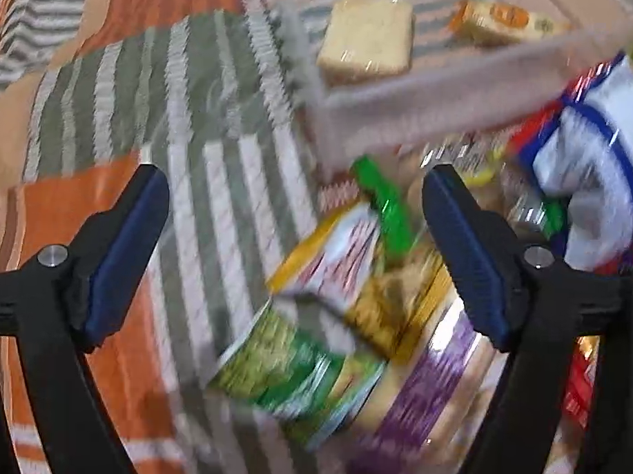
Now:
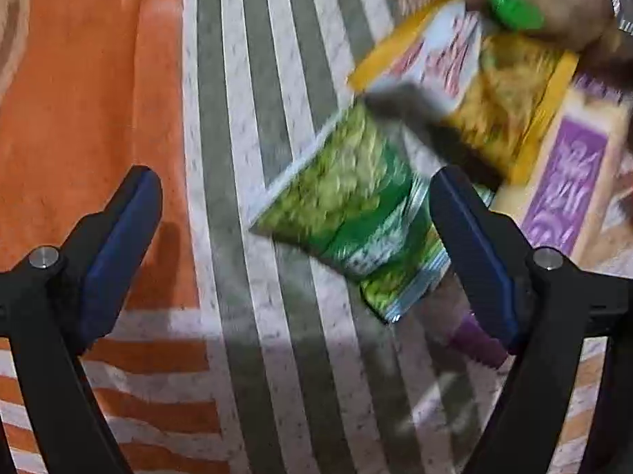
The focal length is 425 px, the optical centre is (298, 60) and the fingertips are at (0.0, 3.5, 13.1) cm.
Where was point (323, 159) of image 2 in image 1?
[248, 347]
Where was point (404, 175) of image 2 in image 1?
[309, 357]
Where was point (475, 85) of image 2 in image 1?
[368, 284]
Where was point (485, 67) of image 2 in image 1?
[375, 272]
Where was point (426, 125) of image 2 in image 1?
[332, 313]
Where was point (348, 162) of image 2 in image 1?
[266, 350]
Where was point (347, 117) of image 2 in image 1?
[267, 314]
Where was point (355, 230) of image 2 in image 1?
[277, 392]
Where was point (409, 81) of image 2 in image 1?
[310, 290]
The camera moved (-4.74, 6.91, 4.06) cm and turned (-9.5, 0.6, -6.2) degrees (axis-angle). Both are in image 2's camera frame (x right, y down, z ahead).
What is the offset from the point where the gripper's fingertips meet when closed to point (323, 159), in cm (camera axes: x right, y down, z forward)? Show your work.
In image 1: (248, 347)
Lens distortion: too large to triangulate
Depth ~ 14.6 cm
Right of the camera = (x - centre x) * depth / focal length = (323 - 298) * 14.6 / 425 = 0.9 cm
Down from the camera = (y - centre y) * depth / focal length = (159 - 60) * 14.6 / 425 = 3.4 cm
Offset = (right, down, depth) - fingertips = (0.9, 3.4, 14.6) - (0.0, 3.5, 13.1) = (0.9, -0.1, 1.5) cm
Between the fingers? maybe
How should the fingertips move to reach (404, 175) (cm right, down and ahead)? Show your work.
In image 1: (309, 357)
Lens distortion: noticeable, but triangulation still works here
Without the rotation = (309, 357) rotated by (9.5, -0.6, 6.2) degrees = (278, 262)
Parallax in x = 278 - 404 = -126 px
Pixels from centre = 278 - 298 = -20 px
Depth = (focal length * move right - pixels from centre * move ahead) / parallax = (425 * (-4.74) - (-20) * 4.06) / (-126) = (-2014.5 - (-81.2)) / (-126) = -1933.3 / (-126) = 15.3 cm
Right of the camera ~ 4.0 cm
Down from the camera ~ 4.4 cm
Offset = (right, down, depth) - fingertips = (4.0, 4.4, 15.3) - (0.0, 3.5, 13.1) = (4.0, 0.9, 2.2) cm
Between the fingers? no
